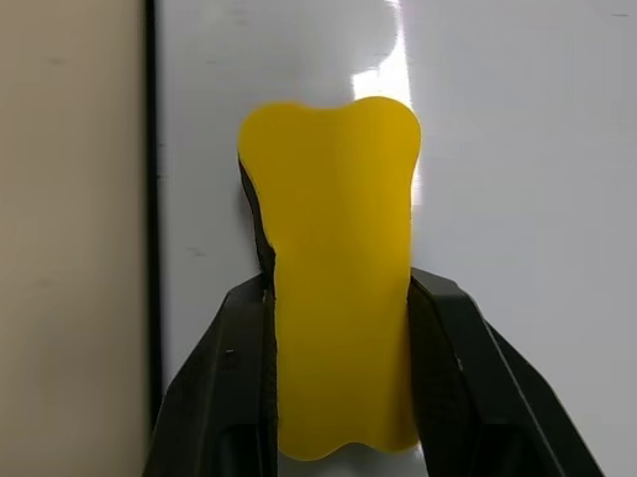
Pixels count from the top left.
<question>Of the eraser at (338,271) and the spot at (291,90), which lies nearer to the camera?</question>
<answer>eraser at (338,271)</answer>
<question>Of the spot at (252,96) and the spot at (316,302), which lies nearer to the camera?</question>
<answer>spot at (316,302)</answer>
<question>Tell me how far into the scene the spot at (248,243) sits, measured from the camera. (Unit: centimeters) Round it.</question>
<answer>10</answer>
